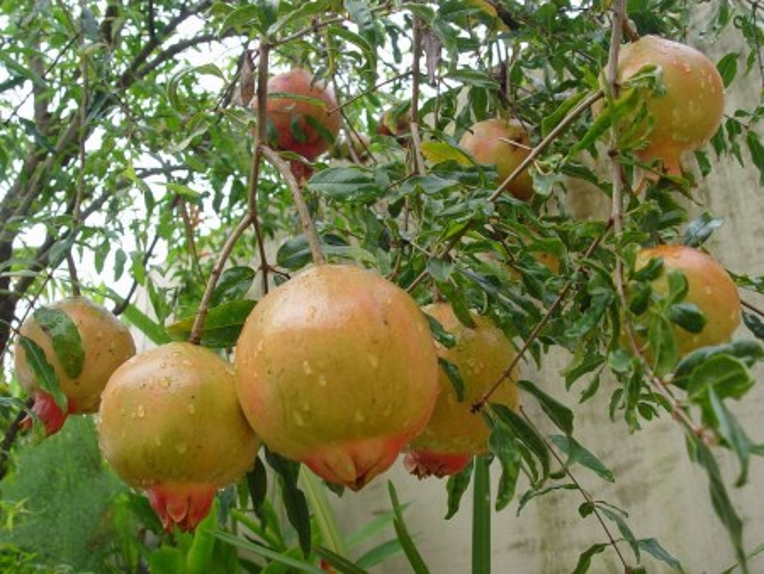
Relative to the camera, the green leaf seen at (292,498) sits at a depth of 700 millimetres.
The distance from the camera to the fruit stalk seen at (297,202) is 607 millimetres.
Taking depth into account, the thin twig seen at (540,323) and the green leaf seen at (292,498) are 156 millimetres apart.
A string stretched from the fruit stalk seen at (297,202) to the surface at (387,304) would measure 73 millimetres.
Comparing the surface at (56,386) with the surface at (151,365), the nearer to the camera is the surface at (151,365).
By my estimate, the thin twig seen at (540,323) is 652 millimetres from the camera.
